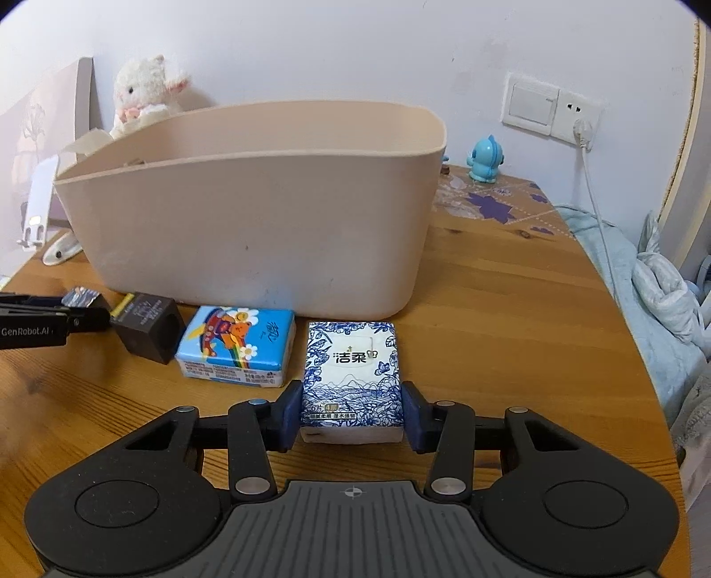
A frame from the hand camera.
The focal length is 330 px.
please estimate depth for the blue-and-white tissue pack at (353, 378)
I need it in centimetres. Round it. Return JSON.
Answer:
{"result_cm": 14}
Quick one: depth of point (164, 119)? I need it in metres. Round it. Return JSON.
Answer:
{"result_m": 0.28}
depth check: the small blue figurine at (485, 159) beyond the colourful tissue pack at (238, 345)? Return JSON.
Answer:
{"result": true}
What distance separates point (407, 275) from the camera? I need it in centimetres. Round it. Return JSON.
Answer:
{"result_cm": 19}
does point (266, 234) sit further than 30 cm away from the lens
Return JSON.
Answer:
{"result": false}
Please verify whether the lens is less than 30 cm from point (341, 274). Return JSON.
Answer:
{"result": true}
